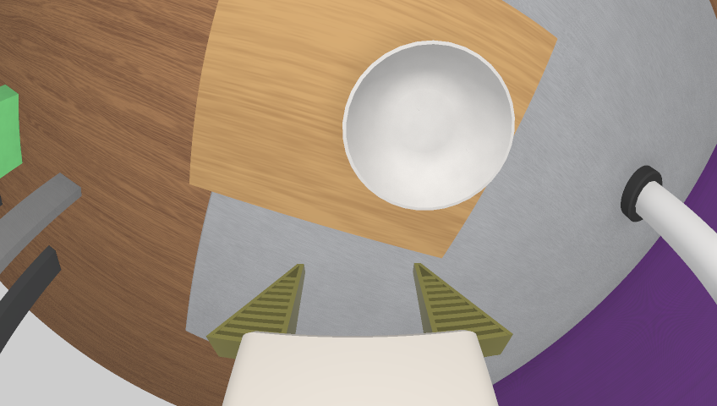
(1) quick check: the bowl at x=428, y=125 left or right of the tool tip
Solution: It's right for the bowl.
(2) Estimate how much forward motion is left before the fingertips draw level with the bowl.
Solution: I'd say 145 millimeters.
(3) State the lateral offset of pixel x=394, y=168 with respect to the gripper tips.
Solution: Best guess: 35 millimeters right.
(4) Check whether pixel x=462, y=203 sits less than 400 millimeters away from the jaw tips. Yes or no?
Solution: yes
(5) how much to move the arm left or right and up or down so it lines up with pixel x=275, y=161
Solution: Shift it 85 millimeters left and 5 millimeters up.
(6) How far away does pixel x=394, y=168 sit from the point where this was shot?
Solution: Looks like 274 millimeters.
